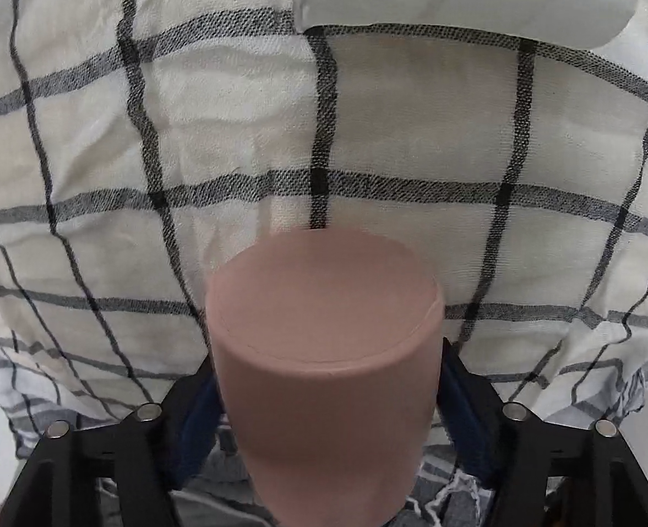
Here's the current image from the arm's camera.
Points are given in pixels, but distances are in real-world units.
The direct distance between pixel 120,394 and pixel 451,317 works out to 0.183 metres.
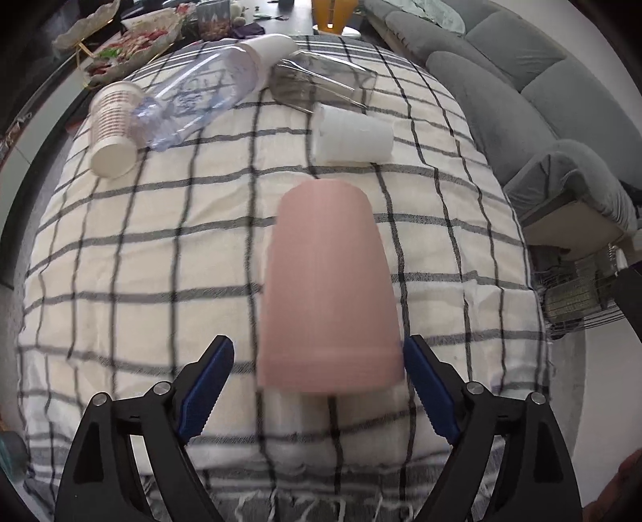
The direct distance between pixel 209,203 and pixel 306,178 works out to 0.082 metres.
